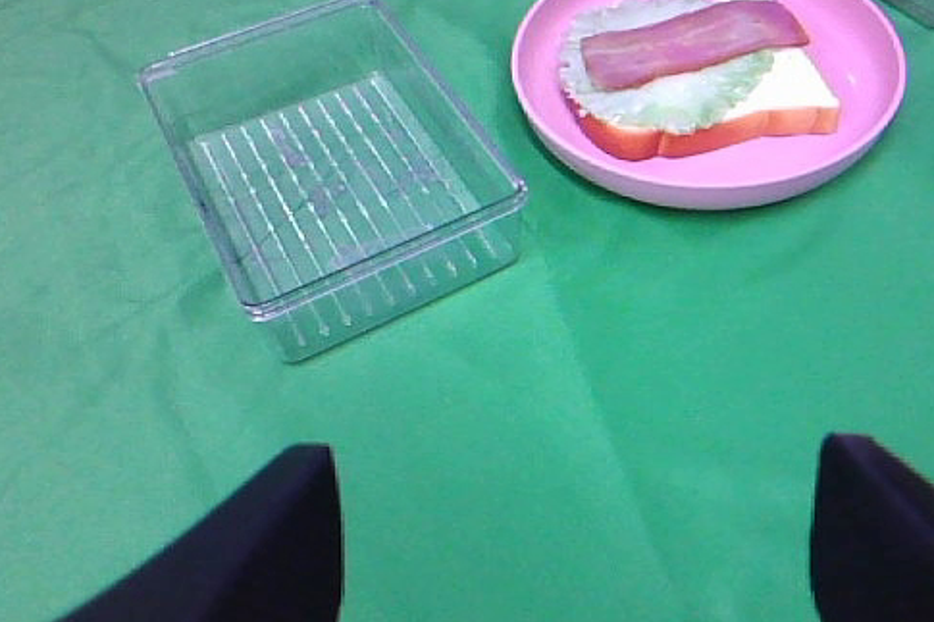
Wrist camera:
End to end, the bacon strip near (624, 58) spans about 4.9in.
